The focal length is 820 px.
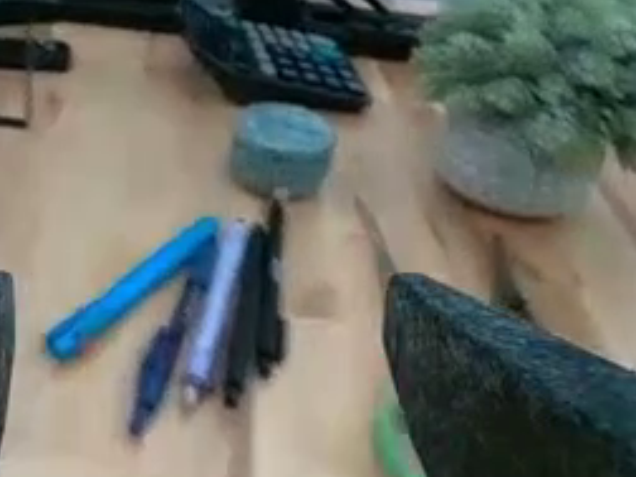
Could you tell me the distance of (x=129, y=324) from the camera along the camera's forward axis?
0.385 meters

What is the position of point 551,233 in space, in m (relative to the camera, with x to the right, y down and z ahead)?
(0.134, -0.005, 0.529)

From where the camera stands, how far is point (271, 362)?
1.252 feet

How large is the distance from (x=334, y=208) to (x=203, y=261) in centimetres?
11.0

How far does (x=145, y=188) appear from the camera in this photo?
0.483m

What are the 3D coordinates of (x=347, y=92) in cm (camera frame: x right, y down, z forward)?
(1.9, -10.8, 61.7)

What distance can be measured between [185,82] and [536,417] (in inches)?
22.21

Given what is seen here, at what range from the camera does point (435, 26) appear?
0.511 meters

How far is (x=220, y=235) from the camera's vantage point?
1.485 ft

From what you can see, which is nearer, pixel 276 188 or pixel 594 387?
pixel 594 387

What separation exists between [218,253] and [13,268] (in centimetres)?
10.7

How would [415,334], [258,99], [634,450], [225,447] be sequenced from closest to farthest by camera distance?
[634,450] → [415,334] → [225,447] → [258,99]

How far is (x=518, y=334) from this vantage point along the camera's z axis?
0.093 metres

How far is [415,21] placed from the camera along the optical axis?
747 mm

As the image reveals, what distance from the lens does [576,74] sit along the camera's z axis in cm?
45.8

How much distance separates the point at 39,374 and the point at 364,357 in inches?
5.97

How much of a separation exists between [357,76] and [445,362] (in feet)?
1.881

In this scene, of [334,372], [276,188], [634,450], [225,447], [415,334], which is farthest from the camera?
[276,188]

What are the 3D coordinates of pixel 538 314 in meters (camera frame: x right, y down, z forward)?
(0.109, 0.037, 0.458)

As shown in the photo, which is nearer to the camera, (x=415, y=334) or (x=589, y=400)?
(x=589, y=400)

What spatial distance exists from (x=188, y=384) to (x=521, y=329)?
10.94 inches

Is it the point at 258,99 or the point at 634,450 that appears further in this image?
the point at 258,99

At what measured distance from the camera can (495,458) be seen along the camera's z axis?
88 millimetres
